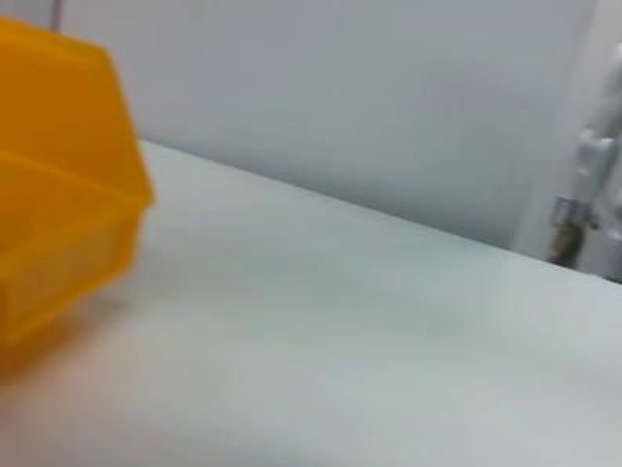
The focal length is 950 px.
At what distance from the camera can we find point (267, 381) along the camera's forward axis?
43.8 centimetres

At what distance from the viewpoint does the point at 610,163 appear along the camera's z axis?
89.27 inches

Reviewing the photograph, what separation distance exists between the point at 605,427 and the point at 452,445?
10.6 cm

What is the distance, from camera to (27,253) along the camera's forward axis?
351mm

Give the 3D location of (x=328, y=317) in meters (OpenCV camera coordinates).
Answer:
(0.010, 0.047, 0.530)

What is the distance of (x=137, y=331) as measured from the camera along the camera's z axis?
453 mm

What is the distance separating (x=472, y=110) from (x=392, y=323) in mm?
269

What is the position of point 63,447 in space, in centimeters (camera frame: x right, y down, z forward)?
(-9.1, 7.9, 34.7)

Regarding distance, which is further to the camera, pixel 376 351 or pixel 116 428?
pixel 376 351

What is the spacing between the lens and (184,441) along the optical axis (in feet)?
1.219

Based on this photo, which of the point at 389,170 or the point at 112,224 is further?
the point at 389,170

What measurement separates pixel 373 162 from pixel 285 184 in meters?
0.074

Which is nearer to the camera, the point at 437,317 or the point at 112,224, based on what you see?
the point at 112,224

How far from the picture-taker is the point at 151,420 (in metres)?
0.381

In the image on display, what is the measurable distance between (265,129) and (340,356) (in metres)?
0.342

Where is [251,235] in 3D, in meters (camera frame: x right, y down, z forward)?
(-0.039, 0.002, 0.628)

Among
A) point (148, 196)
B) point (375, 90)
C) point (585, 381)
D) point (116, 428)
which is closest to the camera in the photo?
point (116, 428)

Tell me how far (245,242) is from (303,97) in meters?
0.200

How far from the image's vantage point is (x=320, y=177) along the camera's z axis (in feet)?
2.600

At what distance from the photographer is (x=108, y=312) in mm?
464

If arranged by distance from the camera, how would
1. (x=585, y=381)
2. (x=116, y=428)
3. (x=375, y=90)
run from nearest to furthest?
1. (x=116, y=428)
2. (x=585, y=381)
3. (x=375, y=90)

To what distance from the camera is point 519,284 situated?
672mm

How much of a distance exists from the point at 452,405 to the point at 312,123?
36.7cm
